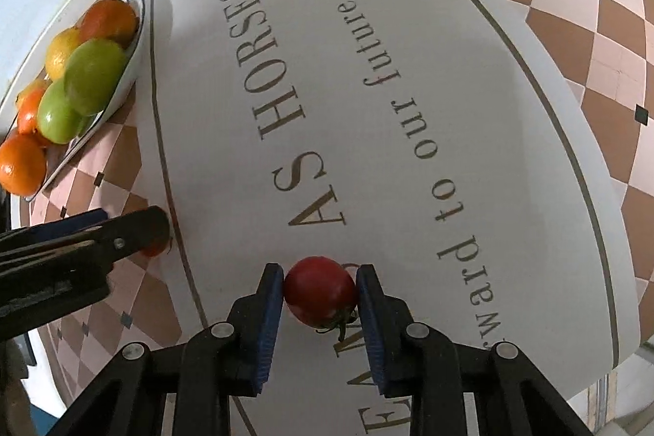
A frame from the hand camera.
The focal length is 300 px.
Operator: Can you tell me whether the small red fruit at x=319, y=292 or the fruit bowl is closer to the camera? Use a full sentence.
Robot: The nearer to the camera, of the small red fruit at x=319, y=292 and the fruit bowl, is the small red fruit.
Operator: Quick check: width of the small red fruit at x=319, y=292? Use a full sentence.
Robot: Side to side, the width of the small red fruit at x=319, y=292 is about 3.0cm.
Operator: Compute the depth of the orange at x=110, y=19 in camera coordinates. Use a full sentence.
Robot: From where the picture was taken, the orange at x=110, y=19 is about 16.9cm away.
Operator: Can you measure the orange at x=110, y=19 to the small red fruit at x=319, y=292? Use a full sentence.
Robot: The distance from the orange at x=110, y=19 to the small red fruit at x=319, y=292 is 25.3cm.
